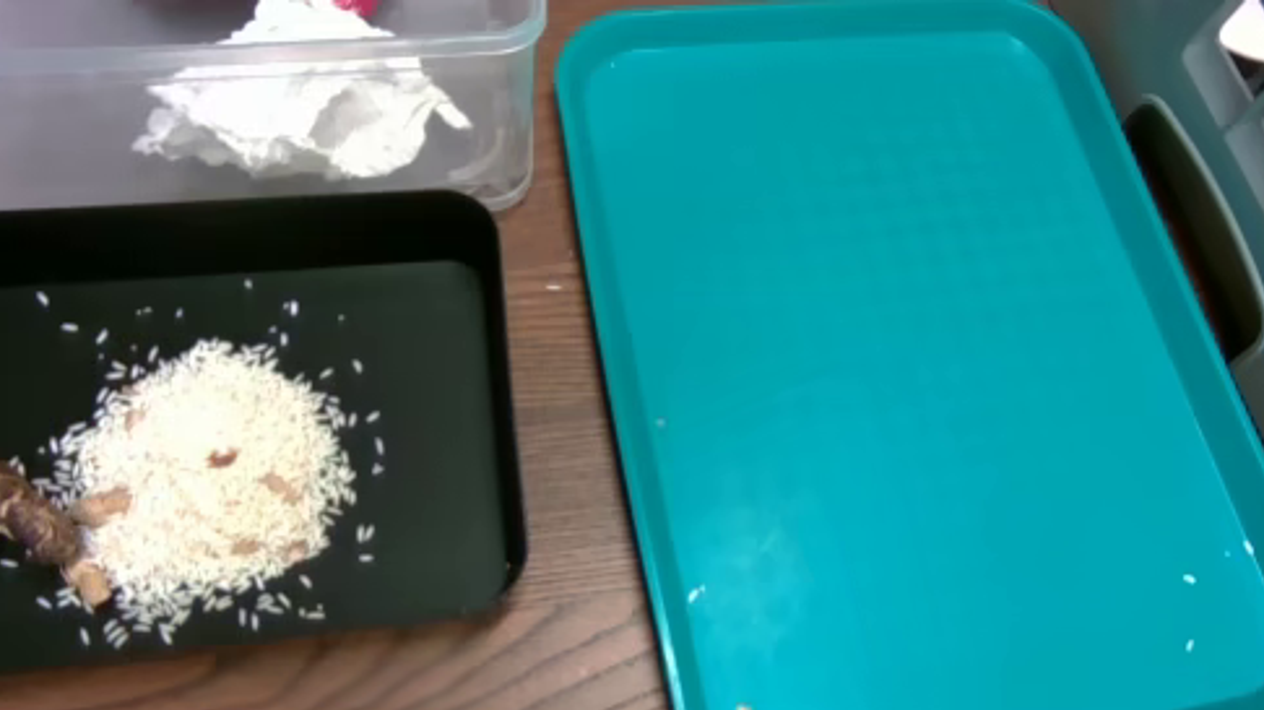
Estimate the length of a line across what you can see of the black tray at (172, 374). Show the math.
Physical span ~ 18.1 cm
Edge pixels: (165, 207), (185, 649)
Span in the image = sqrt((185 - 165)**2 + (649 - 207)**2) = 442 px
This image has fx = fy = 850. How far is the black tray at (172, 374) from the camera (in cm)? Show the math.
Distance from the camera = focal length * physical span / span in the image = 850 * 18.1 / 442 = 34.8 cm
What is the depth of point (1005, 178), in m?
0.46
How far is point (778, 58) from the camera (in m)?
0.46
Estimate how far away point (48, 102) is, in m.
0.31
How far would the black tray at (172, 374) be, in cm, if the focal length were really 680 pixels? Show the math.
Distance from the camera = focal length * physical span / span in the image = 680 * 18.1 / 442 = 27.8 cm
